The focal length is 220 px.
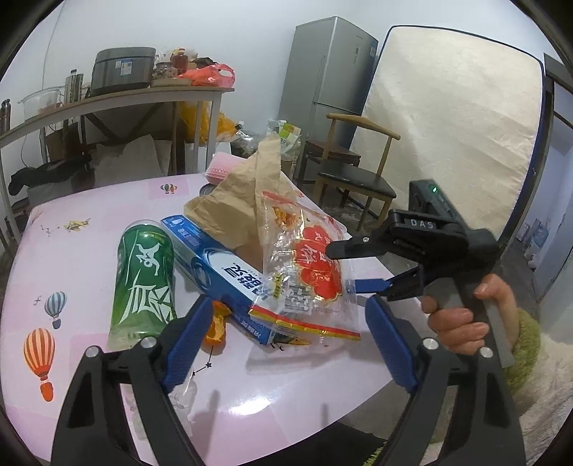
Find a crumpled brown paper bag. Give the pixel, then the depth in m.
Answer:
(236, 201), 0.221 m

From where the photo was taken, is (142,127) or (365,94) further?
(365,94)

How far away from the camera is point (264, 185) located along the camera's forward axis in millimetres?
221

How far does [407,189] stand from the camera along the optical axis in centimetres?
138.8

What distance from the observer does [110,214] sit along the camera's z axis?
32.2 cm

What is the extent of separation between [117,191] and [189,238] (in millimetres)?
344

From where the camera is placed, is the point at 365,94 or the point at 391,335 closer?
the point at 391,335

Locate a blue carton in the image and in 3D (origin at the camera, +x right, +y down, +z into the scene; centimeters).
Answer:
(218, 276), at (-6.5, 3.3, 20.2)

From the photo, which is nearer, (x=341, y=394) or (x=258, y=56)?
(x=341, y=394)

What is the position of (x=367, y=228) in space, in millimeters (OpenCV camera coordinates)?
(567, -97, 1475)

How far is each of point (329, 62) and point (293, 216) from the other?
181.8 centimetres

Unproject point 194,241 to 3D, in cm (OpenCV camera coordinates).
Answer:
(-10.4, 0.0, 23.5)

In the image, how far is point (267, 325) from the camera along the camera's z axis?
170 mm

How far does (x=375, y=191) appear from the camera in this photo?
952 millimetres

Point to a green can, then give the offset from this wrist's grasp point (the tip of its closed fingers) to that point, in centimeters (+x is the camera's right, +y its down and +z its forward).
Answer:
(145,283), offset (-11.7, 0.0, 2.3)

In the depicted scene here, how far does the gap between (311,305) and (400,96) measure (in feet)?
5.996

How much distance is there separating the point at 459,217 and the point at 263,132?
87.73 inches

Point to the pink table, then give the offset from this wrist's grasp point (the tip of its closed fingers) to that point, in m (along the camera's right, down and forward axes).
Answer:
(107, 222), offset (-0.322, -0.069, 0.169)

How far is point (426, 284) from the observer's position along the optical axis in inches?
7.11

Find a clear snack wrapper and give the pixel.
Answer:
(308, 272)

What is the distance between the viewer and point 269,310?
16.6cm

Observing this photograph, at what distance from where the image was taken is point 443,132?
42.39 inches
